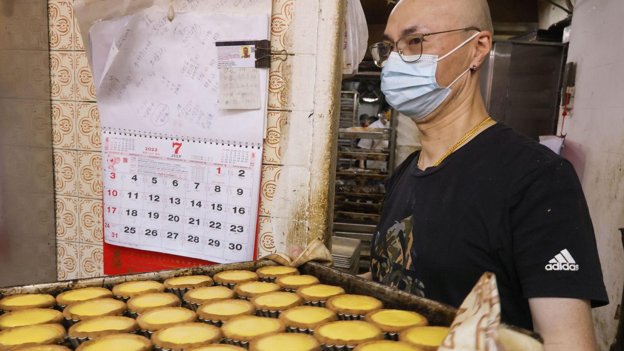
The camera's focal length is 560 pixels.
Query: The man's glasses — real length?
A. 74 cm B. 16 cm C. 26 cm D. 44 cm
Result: B. 16 cm
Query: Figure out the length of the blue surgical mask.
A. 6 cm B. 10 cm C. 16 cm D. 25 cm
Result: C. 16 cm
